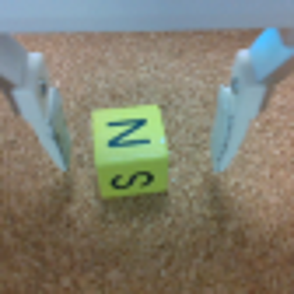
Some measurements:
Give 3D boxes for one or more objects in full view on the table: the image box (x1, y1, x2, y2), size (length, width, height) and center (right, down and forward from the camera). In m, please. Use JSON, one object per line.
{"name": "yellow letter cube", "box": [91, 105, 168, 200], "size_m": [0.035, 0.034, 0.035], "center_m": [-0.009, 0.004, 0.192]}

